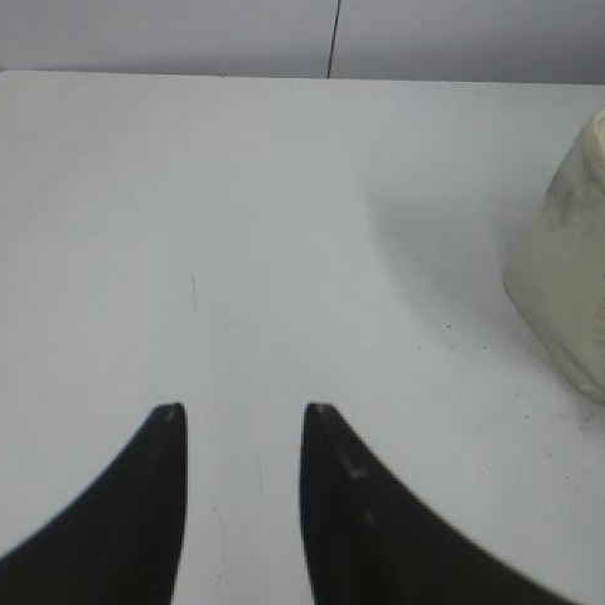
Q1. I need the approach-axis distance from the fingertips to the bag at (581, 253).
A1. The bag at (581, 253): 261 millimeters.

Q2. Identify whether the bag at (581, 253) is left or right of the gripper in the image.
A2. I'd say right.

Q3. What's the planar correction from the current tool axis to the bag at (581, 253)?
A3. It's 209 millimeters to the right and 48 millimeters down.

